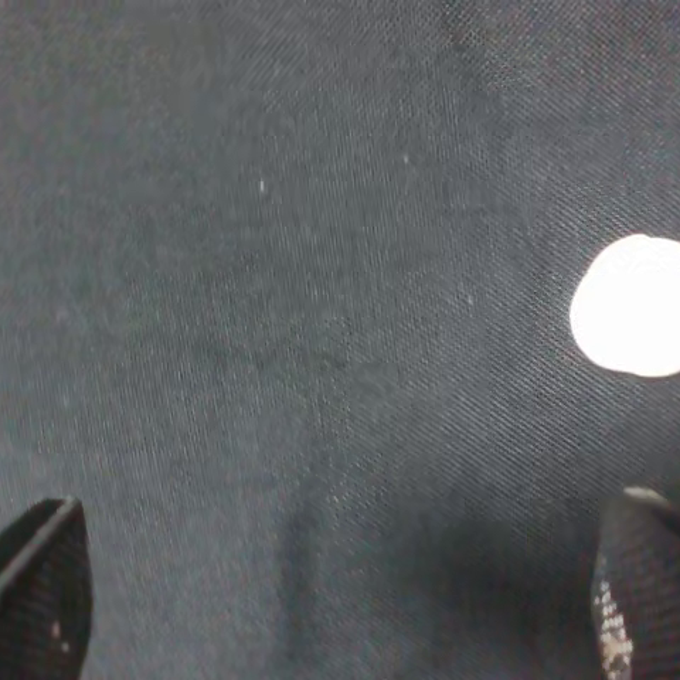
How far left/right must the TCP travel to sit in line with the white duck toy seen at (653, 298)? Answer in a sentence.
Compared with the fingertips, the white duck toy seen at (653, 298) sits off to the side by 10.4 centimeters right.

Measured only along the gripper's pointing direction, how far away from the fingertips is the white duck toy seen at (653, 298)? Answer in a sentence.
Along the tool axis, the white duck toy seen at (653, 298) sits beyond the tool tip by 15.3 centimeters.

